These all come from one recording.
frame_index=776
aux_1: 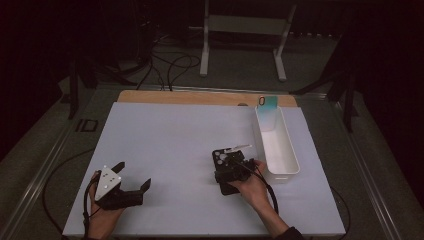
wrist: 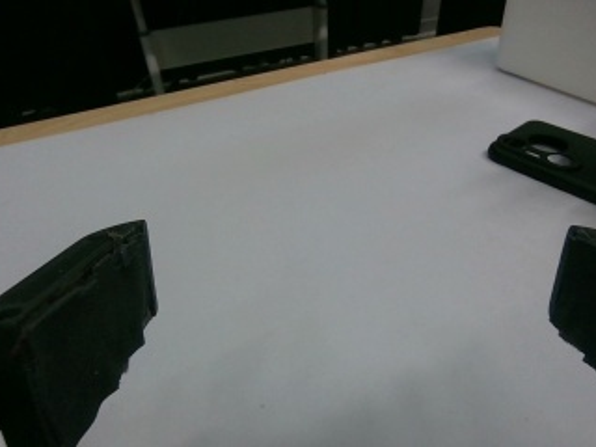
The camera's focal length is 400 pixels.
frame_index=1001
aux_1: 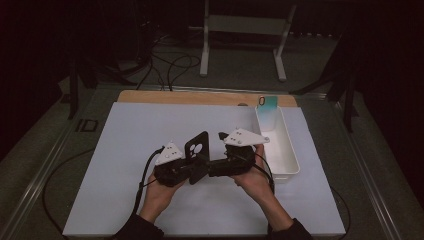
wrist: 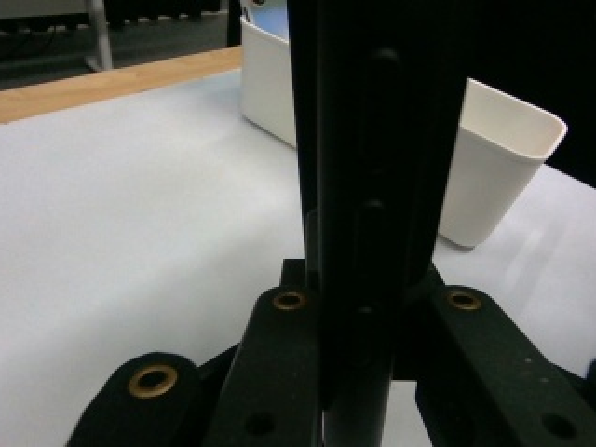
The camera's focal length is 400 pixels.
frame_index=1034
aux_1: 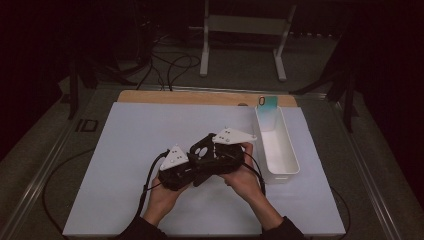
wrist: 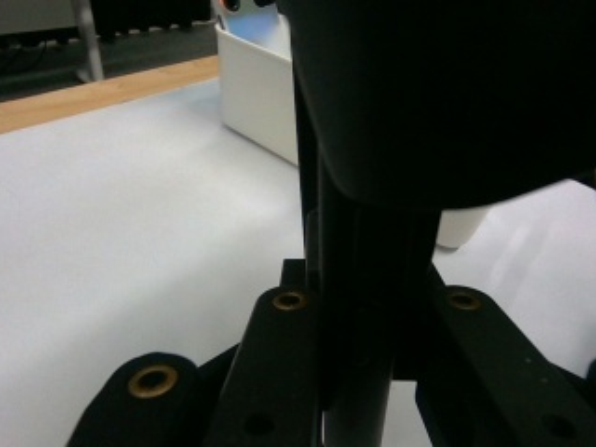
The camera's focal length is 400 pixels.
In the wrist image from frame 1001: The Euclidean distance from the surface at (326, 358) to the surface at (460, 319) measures 2.5 cm.
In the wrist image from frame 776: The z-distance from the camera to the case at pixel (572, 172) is 27.6 cm.
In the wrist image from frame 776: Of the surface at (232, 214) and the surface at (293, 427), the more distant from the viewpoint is the surface at (232, 214).
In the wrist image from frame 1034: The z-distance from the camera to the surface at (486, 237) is 33.6 cm.
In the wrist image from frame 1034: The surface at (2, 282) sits 24.2 cm from the camera.
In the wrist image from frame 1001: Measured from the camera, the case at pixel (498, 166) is 26.3 cm away.
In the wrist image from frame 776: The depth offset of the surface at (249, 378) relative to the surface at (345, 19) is -211.7 cm.
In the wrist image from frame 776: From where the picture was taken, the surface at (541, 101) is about 39.0 cm away.
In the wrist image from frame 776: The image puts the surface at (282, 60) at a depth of 221.3 cm.
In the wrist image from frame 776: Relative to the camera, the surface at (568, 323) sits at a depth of 8.5 cm.
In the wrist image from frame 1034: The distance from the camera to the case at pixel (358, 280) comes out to 7.2 cm.
